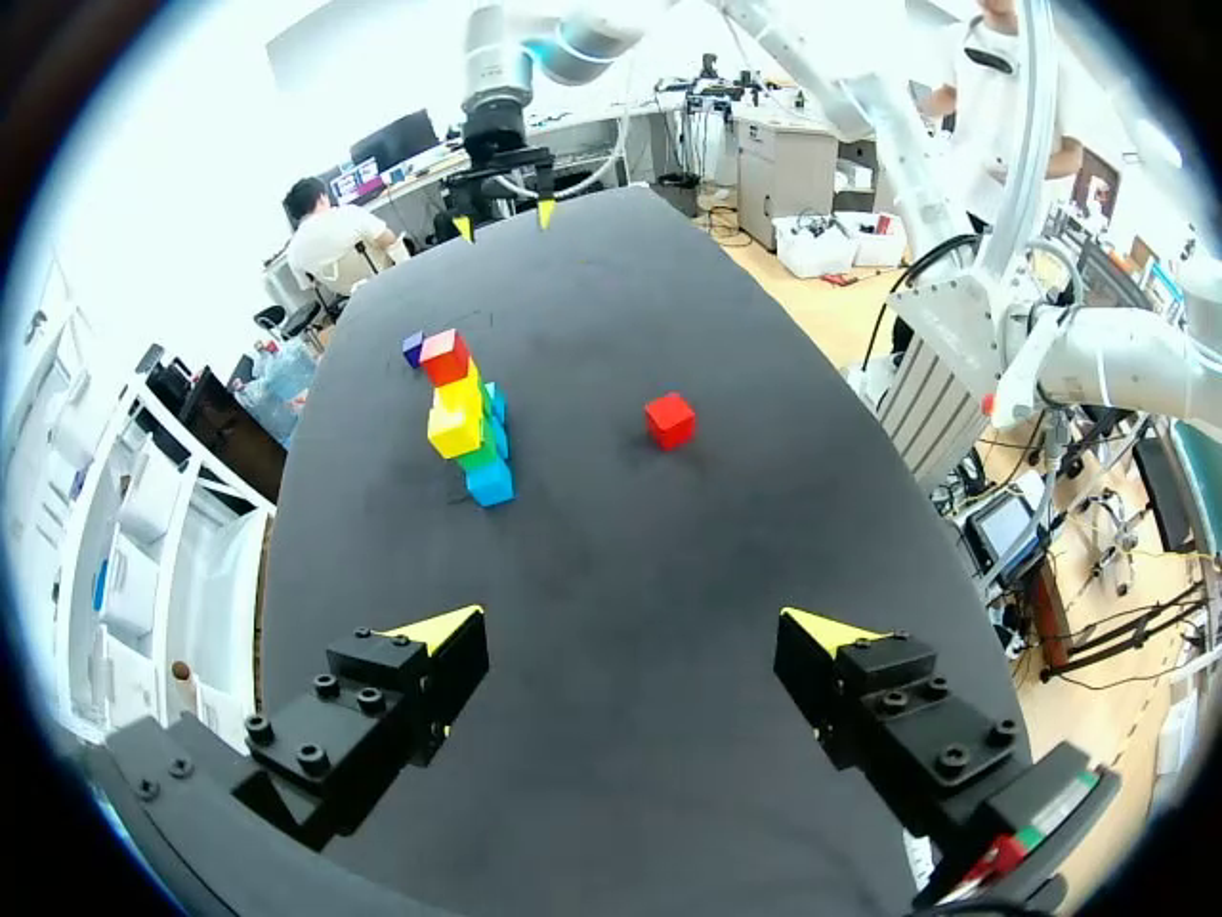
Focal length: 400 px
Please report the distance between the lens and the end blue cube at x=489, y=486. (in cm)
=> 31.5
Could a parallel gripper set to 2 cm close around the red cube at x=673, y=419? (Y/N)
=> N
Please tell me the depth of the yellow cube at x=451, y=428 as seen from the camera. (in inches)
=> 10.7
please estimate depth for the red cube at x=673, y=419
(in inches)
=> 12.7
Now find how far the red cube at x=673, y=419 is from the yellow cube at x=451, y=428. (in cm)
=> 17.2
